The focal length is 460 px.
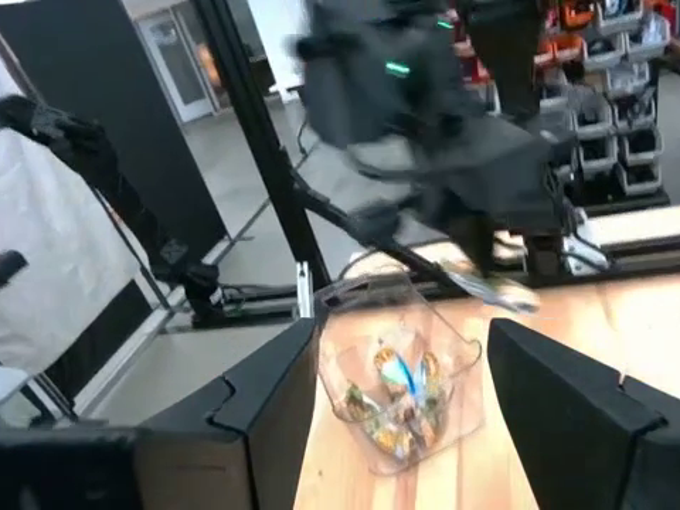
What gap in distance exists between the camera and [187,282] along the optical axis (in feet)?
2.68

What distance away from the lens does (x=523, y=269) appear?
0.70 metres

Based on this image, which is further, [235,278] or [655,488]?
[235,278]

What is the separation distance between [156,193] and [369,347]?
7.974 ft

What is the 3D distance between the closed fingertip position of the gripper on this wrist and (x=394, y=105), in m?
0.18

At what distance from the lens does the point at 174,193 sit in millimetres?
2893

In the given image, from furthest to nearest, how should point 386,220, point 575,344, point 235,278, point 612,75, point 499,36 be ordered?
1. point 235,278
2. point 612,75
3. point 575,344
4. point 499,36
5. point 386,220

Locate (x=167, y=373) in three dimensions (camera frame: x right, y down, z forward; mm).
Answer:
(-846, 585, 2285)

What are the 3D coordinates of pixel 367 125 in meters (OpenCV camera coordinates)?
(0.016, -0.075, 0.264)

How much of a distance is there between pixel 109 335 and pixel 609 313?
2386 mm

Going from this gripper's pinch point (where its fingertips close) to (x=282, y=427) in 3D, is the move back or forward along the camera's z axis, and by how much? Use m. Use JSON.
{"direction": "back", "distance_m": 0.035}

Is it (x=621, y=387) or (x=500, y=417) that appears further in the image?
(x=500, y=417)

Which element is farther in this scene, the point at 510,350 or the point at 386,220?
the point at 386,220

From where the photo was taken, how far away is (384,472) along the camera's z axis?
1.625 feet

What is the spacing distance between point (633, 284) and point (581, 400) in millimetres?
668

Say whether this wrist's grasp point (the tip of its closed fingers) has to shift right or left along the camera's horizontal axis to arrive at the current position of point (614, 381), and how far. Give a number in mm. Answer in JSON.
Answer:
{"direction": "right", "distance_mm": 28}

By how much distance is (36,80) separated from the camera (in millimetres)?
2213

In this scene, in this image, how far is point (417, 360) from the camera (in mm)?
620

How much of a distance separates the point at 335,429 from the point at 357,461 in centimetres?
5.9

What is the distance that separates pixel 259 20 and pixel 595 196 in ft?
13.22

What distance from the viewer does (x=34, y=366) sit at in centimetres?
200.0

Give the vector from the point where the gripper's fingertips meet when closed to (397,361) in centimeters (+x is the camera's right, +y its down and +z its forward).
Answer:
(6.2, 12.4, 49.8)

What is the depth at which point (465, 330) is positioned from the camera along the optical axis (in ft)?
2.12

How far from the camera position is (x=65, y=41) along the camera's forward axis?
2.37 m

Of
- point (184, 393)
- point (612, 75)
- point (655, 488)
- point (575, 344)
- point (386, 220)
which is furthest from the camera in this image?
point (184, 393)

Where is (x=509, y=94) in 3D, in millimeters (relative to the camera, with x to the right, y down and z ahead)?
(199, -189, 526)

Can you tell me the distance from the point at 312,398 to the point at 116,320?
2641 mm
